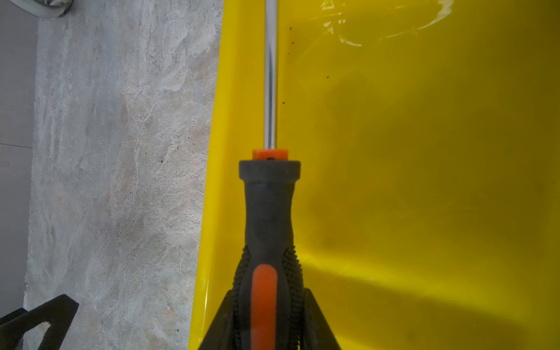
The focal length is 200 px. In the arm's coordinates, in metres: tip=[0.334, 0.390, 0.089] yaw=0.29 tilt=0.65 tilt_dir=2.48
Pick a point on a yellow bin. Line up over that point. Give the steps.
Yellow bin: pixel (418, 88)
Going straight down, the gripper lands at: (304, 254)
Offset right in the picture ≈ 0.077 m
Offset up in the picture ≈ 0.107 m
Picture right, in the arm's axes = (cos(yaw), sin(yaw)) = (cos(0.29), sin(0.29)) = (0.958, 0.286)
Picture up, in the arm's axes = (-sin(yaw), cos(yaw)) = (-0.286, 0.958)
Move = offset right × picture right + offset up × picture up = 0.077 × (0.958, 0.286) + 0.107 × (-0.286, 0.958) = (0.043, 0.125) m
New position = tip + move = (0.334, 0.390) + (0.043, 0.125) = (0.377, 0.515) m
Length of the move = √(0.043² + 0.125²) = 0.132 m
Lined up to begin with (within 0.02 m)? 0.132 ≥ 0.02, so no
